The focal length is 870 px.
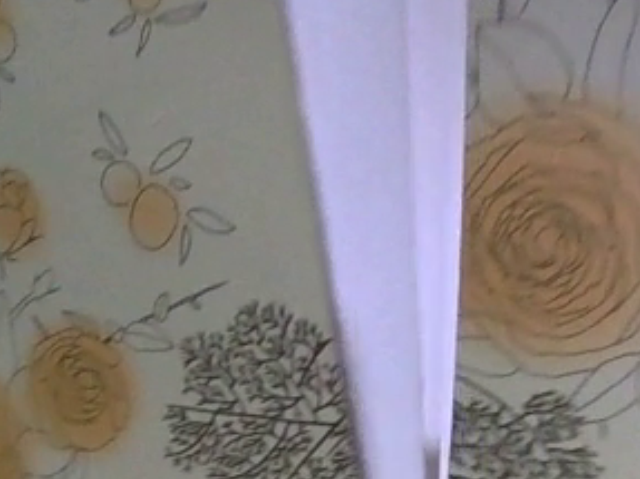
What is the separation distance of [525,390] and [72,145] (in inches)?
4.03

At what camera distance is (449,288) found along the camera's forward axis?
144mm

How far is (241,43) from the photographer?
158mm

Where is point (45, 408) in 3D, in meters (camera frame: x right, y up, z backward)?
(-0.059, -0.037, -0.193)

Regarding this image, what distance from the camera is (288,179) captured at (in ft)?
0.51

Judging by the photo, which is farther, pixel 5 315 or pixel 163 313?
pixel 5 315

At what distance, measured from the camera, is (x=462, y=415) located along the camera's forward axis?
0.472 feet

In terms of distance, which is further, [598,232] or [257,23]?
[257,23]

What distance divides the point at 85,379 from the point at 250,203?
57 millimetres

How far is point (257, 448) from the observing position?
16.6 centimetres

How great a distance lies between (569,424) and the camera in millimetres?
135

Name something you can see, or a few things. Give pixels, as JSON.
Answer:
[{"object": "paper plane", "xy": [364, 139]}]

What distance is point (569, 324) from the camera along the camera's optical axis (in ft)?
0.44

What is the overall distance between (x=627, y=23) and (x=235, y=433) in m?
0.10

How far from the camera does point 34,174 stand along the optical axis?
18.7 cm

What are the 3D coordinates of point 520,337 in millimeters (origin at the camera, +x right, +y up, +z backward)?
(32, -16, -138)

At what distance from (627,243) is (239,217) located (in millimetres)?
70
